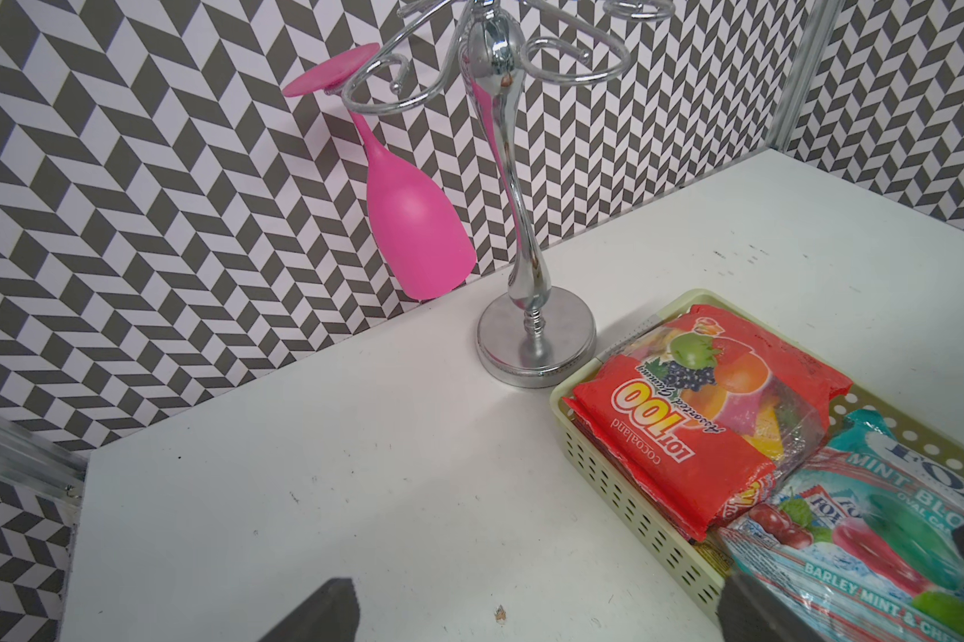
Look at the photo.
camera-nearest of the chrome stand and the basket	the basket
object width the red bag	16.4 cm
